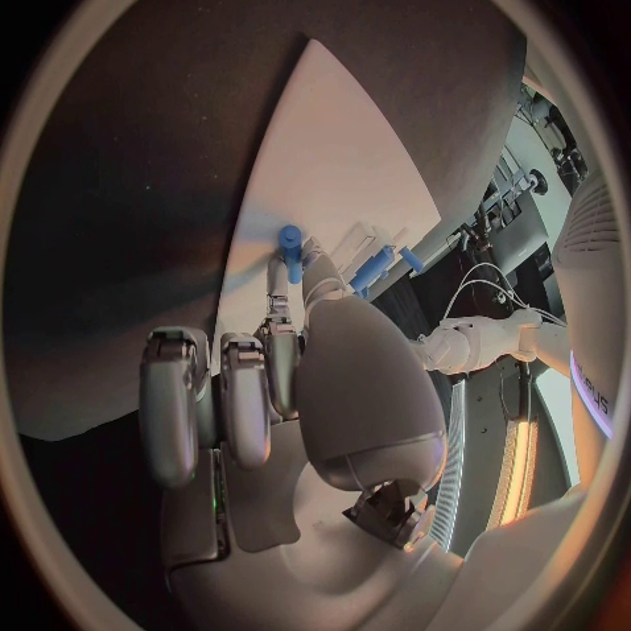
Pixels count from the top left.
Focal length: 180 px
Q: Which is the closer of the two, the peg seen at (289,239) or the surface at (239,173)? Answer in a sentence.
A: Of the peg seen at (289,239) and the surface at (239,173), the camera is closer to the surface at (239,173).
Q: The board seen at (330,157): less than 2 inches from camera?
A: no
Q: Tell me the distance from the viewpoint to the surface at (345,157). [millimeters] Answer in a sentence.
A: Looking through the camera, the surface at (345,157) is about 83 millimeters away.
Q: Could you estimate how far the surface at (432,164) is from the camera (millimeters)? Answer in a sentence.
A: The camera is separated from the surface at (432,164) by 125 millimeters.
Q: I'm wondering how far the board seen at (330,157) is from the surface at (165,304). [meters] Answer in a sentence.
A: In the real scene, the surface at (165,304) and the board seen at (330,157) are separated by 0.128 meters, point to point.
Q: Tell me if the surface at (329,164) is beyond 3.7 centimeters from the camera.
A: yes
